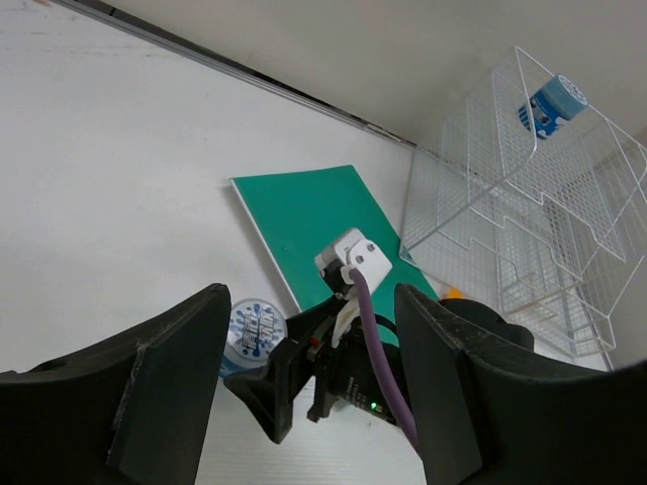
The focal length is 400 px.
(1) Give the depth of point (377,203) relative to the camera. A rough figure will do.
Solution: 65cm
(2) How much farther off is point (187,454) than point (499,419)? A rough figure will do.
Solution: 4cm
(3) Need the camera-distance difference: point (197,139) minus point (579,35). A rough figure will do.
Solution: -11cm
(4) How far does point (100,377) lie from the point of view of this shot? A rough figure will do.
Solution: 7cm
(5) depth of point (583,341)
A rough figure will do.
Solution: 72cm
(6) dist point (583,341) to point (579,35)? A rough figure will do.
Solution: 53cm
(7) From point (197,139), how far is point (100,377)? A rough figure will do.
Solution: 52cm
